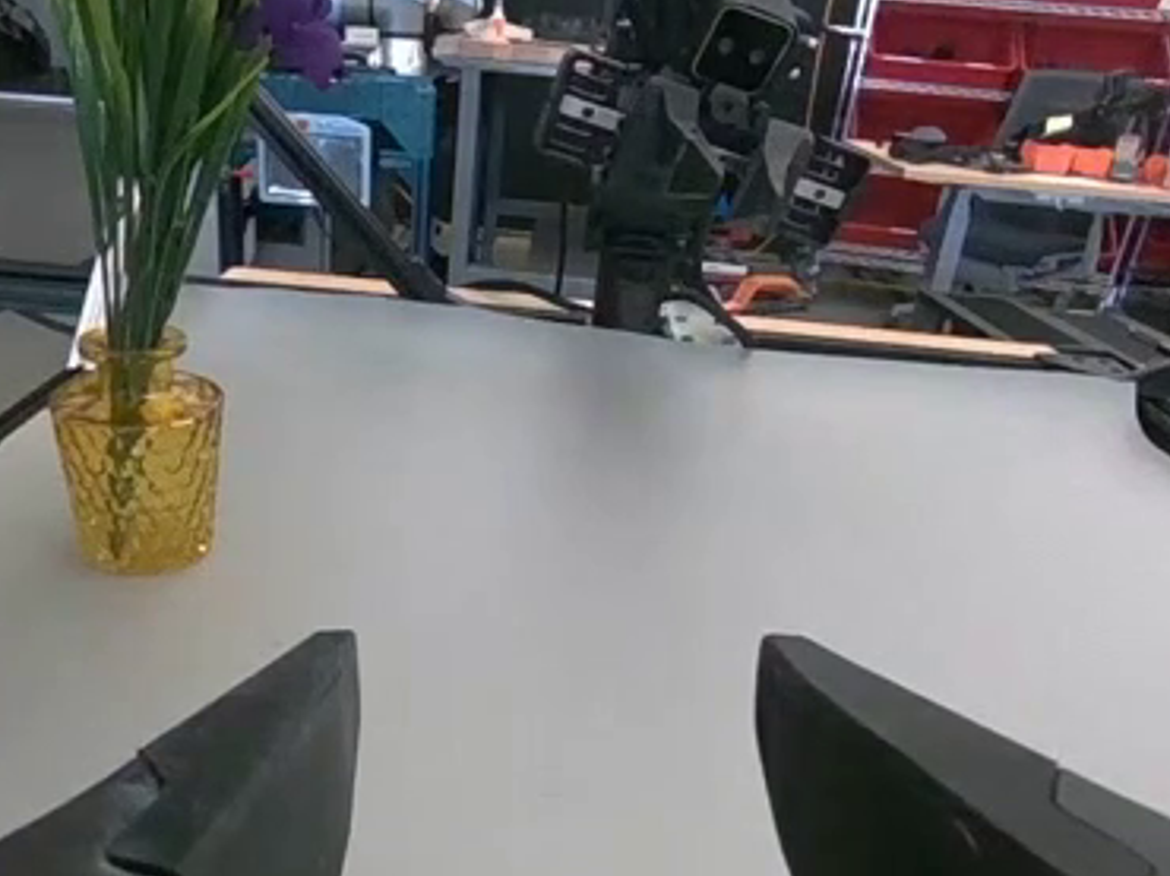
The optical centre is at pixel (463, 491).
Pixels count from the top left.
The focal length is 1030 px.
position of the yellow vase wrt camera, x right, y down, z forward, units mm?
(-141, -35, 434)
